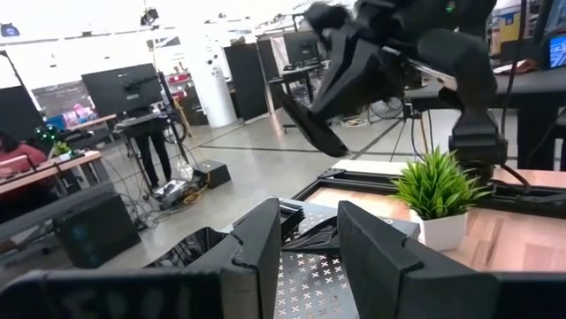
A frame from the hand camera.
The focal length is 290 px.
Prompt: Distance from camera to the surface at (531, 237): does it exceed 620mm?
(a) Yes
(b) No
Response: b

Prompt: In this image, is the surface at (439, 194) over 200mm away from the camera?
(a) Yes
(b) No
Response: a

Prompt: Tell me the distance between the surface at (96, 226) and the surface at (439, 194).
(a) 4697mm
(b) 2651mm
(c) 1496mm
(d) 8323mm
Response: b

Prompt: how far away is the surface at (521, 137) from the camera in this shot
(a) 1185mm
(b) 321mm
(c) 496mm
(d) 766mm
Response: d

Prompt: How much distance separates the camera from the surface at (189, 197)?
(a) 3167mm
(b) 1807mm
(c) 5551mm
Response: a

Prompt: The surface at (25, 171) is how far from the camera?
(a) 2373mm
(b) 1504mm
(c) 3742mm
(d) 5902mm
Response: a

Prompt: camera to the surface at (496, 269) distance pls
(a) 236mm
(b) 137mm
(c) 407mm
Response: c

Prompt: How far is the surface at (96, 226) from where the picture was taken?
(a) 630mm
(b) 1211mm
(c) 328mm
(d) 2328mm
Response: d

